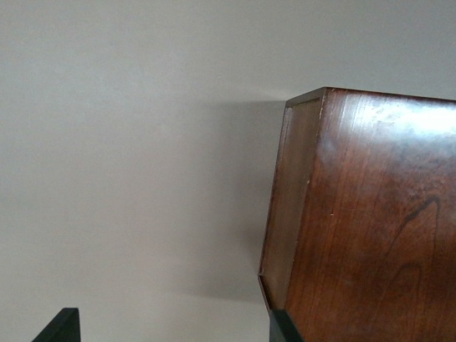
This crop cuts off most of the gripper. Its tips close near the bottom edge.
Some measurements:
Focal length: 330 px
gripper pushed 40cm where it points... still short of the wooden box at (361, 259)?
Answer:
no
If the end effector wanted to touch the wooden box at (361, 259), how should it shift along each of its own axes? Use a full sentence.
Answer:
The TCP reaches the wooden box at (361, 259) after a tool-frame translation of 0.225m to the right, 0.032m down and 0.253m forward.
